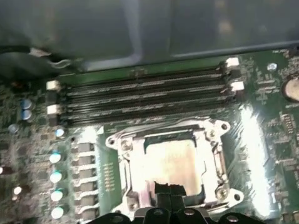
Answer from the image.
[INFO] depth at the surface at (x=172, y=84): 21.5 cm.
[INFO] the larger square metal-framed socket located at (x=119, y=143) range from camera: 20.6 cm.
[INFO] straight-line distance the small flat square silver-topped cpu located at (x=169, y=160) to the green motherboard located at (x=293, y=142): 10.6 cm.
[INFO] real distance the surface at (x=85, y=78) to the larger square metal-framed socket located at (x=119, y=143): 6.6 cm.
